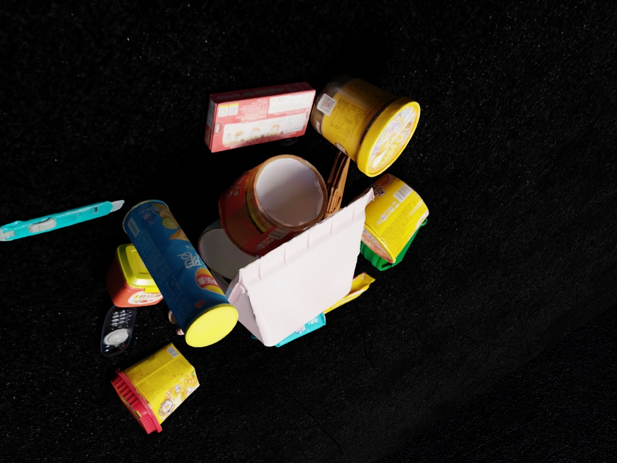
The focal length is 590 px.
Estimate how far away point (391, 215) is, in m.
1.006
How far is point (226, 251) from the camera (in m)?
0.885
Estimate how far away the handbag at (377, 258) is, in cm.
120.5
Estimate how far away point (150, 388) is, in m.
1.005
